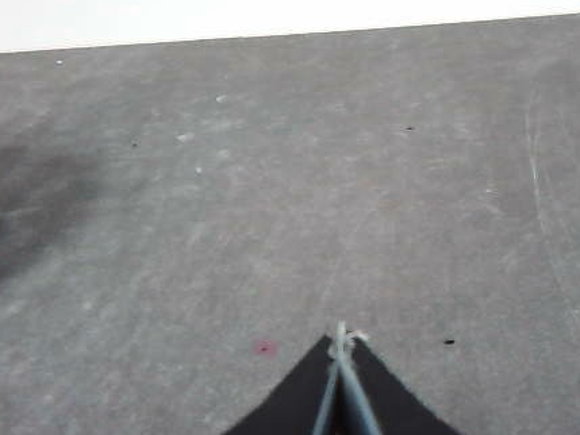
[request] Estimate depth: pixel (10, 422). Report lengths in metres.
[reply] 0.275
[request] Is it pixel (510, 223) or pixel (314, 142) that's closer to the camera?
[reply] pixel (510, 223)
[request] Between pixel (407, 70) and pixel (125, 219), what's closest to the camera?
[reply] pixel (125, 219)
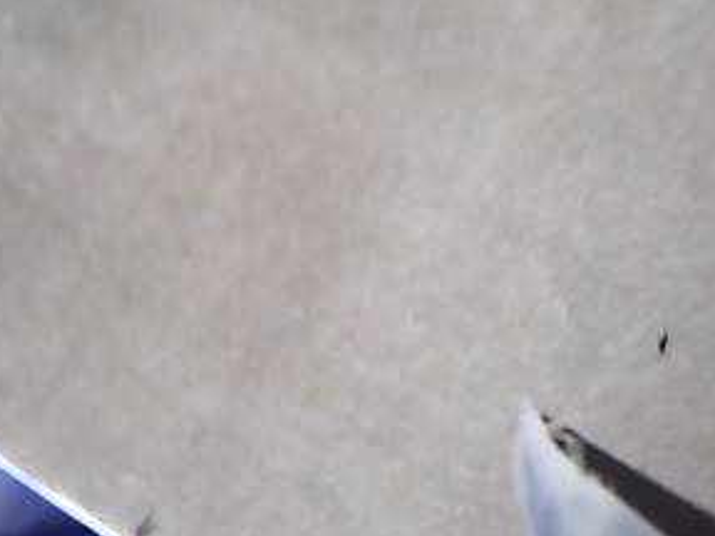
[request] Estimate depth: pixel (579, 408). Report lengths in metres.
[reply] 0.330
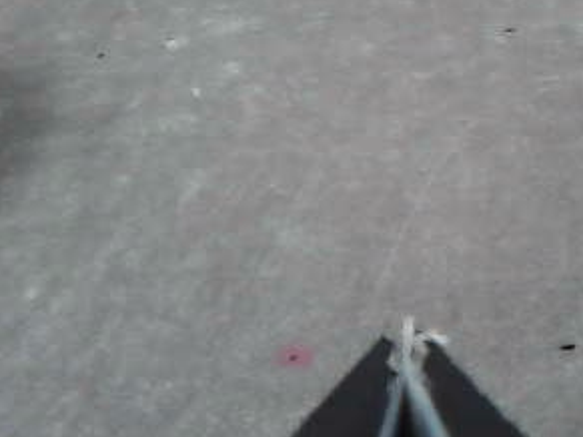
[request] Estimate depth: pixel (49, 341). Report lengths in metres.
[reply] 0.321
